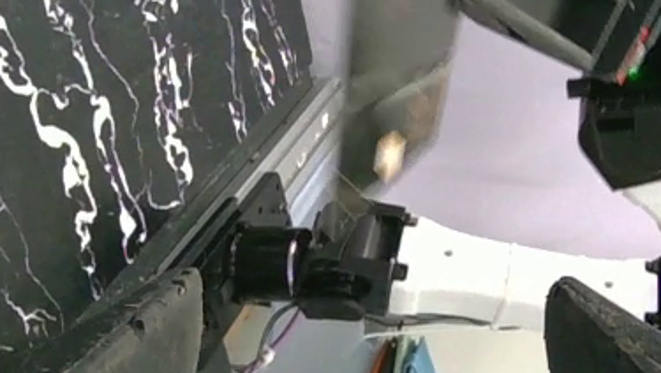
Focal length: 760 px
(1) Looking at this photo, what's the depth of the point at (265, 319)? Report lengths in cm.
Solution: 69.3
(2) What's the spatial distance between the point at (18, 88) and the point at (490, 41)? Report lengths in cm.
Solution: 47.9
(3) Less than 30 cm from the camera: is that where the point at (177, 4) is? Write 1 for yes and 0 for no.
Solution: 0
